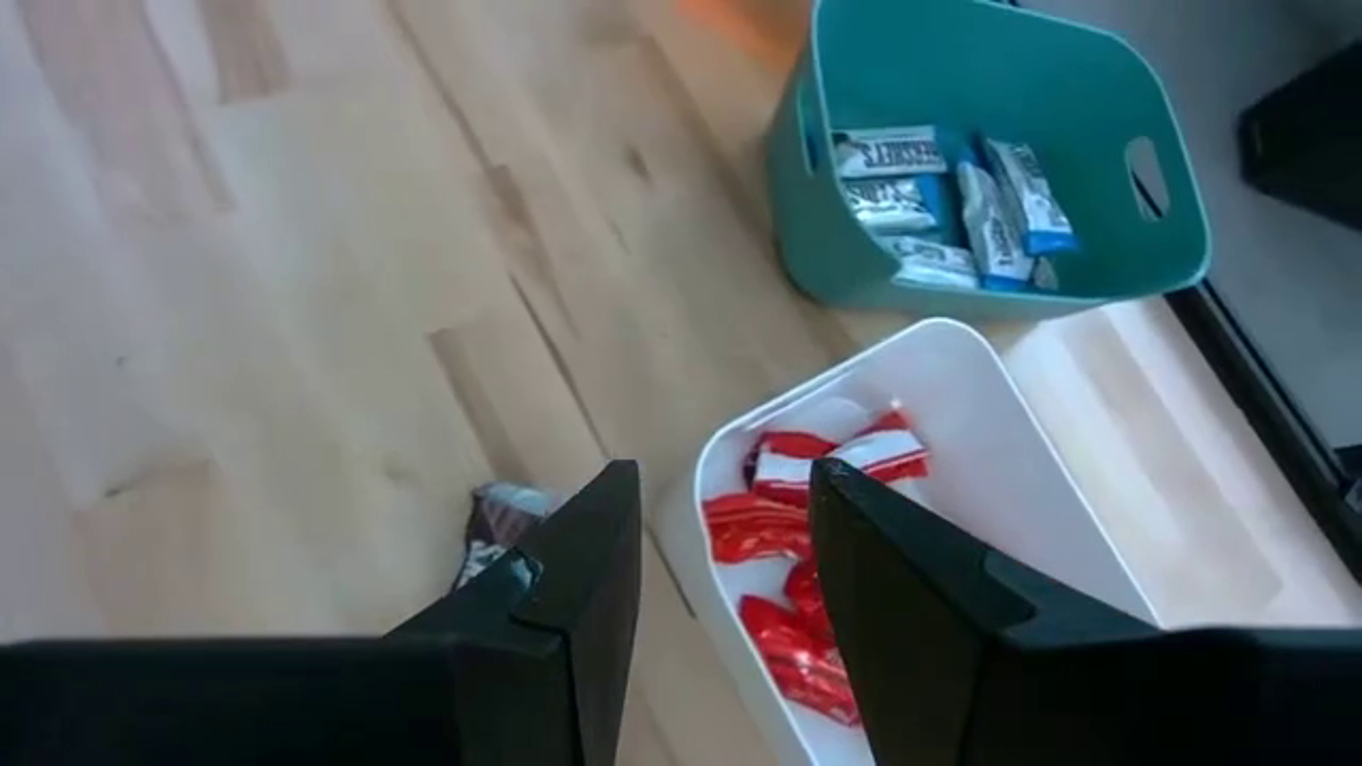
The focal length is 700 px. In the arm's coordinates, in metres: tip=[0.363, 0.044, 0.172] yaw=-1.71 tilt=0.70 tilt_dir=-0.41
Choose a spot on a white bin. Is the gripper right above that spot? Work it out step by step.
White bin: at (937, 381)
Spot straight below the gripper: (599, 559)
Error right in the picture: about 0.133 m
Error up in the picture: about 0.071 m
Picture right, in the arm's axes = (cos(yaw), sin(yaw)) = (cos(-1.71), sin(-1.71)) = (-0.139, -0.990)
Picture up, in the arm's axes = (-sin(yaw), cos(yaw)) = (0.990, -0.139)
Move = error right * picture right + error up * picture up = 0.133 * (-0.139, -0.990) + 0.071 * (0.990, -0.139) = (0.052, -0.142) m
Goal = tip + move = (0.363, 0.044) + (0.052, -0.142) = (0.415, -0.098) m
Distance to move = sqrt(0.052^2 + (-0.142)^2) = 0.151 m
Lined up (within 0.02 m)? 0.151 >= 0.02, so no
